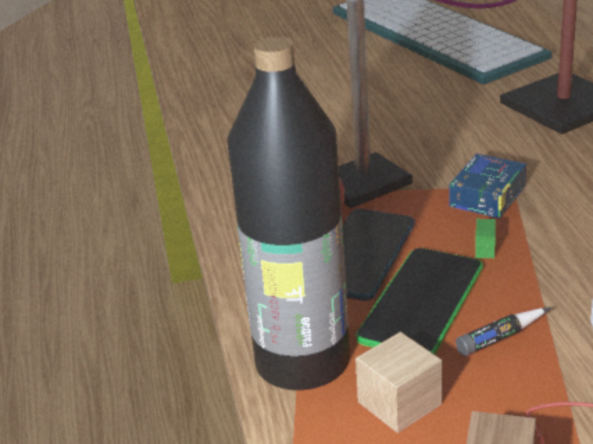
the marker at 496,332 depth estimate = 945 millimeters
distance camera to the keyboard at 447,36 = 1519 millimeters
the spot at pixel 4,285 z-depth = 2688 millimeters
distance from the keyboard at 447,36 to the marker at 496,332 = 686 millimeters
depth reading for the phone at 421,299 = 1008 millimeters
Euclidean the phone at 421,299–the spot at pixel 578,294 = 154 millimeters
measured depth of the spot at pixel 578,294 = 1008 millimeters
